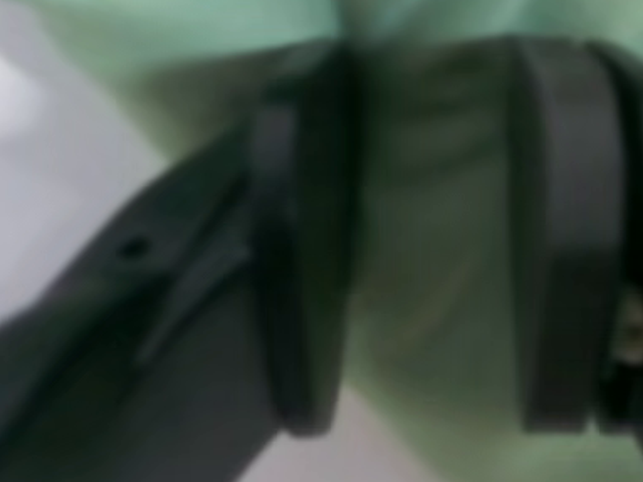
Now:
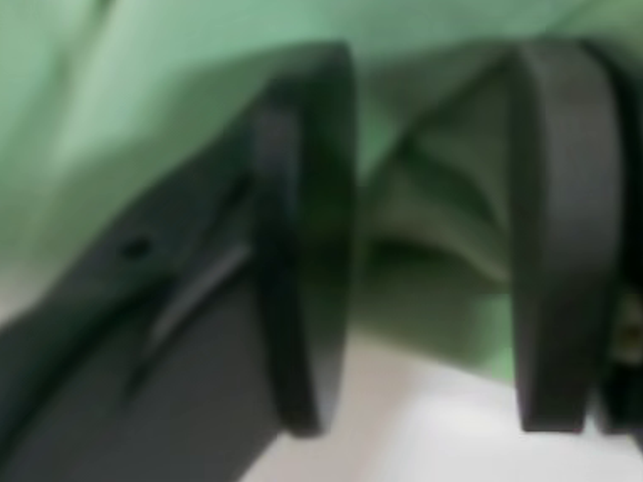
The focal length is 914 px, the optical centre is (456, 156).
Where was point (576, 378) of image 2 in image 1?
on the gripper
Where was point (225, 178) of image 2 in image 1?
on the gripper
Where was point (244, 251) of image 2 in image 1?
on the gripper
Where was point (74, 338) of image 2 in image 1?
on the gripper
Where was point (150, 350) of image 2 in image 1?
on the gripper
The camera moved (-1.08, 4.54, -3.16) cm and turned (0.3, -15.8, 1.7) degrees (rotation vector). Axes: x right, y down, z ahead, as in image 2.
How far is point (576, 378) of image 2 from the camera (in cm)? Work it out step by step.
In image 1: it moves with the camera, so can't triangulate
Depth: about 9.3 cm
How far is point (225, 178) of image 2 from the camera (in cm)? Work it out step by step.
In image 1: it moves with the camera, so can't triangulate
Depth: about 9.0 cm
